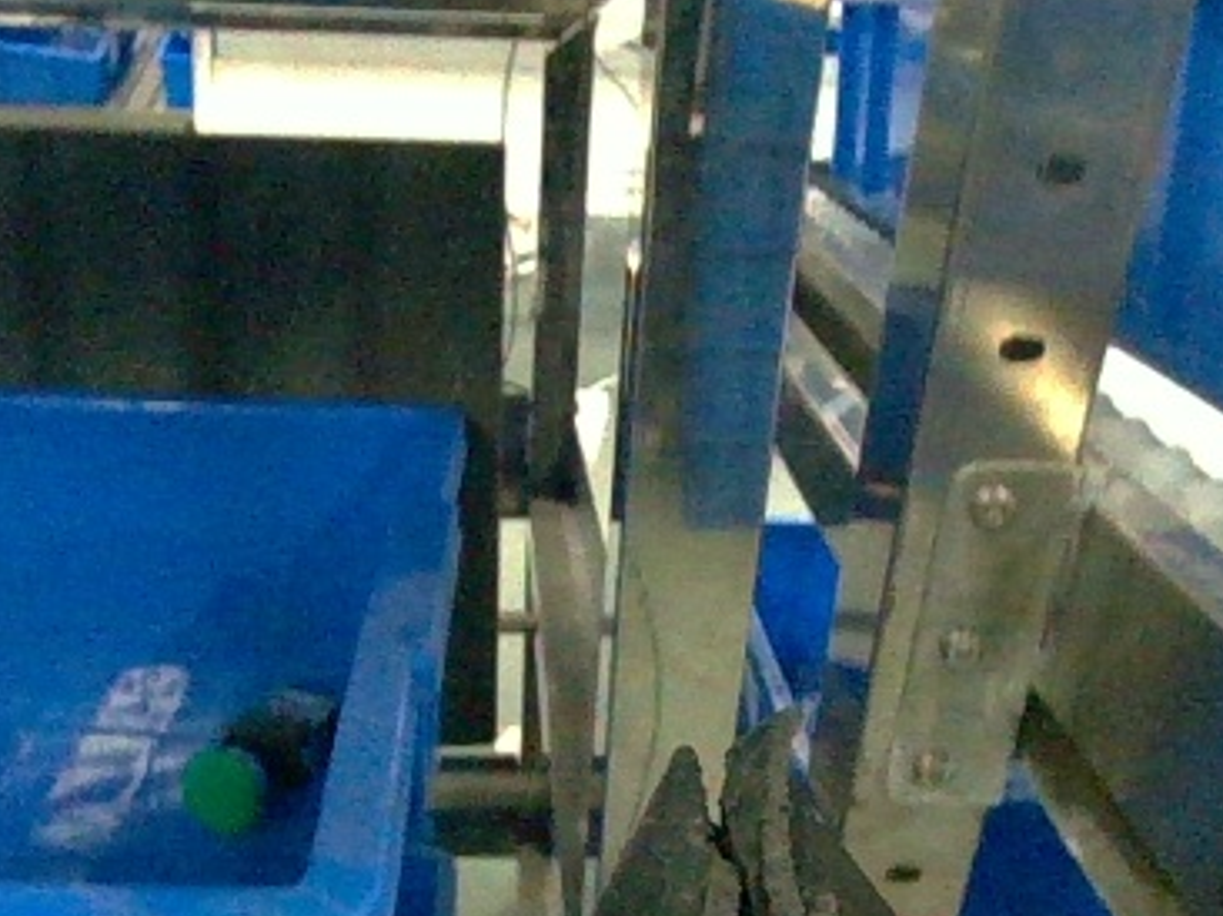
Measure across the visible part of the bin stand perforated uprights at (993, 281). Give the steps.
Physical span ~ 5.9 cm
Edges: (897, 260), (1118, 310)
Span in pixels = sqrt((1118 - 897)**2 + (310 - 260)**2) = 227 px
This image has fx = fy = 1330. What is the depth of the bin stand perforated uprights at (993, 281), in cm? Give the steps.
Depth = focal length * physical span / span in pixels = 1330 * 5.9 / 227 = 34.6 cm
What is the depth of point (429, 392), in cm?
57.6
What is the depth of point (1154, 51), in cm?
31.4
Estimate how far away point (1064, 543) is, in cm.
38.2
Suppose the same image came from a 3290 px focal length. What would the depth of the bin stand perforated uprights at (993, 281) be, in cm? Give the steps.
Depth = focal length * physical span / span in pixels = 3290 * 5.9 / 227 = 85.5 cm
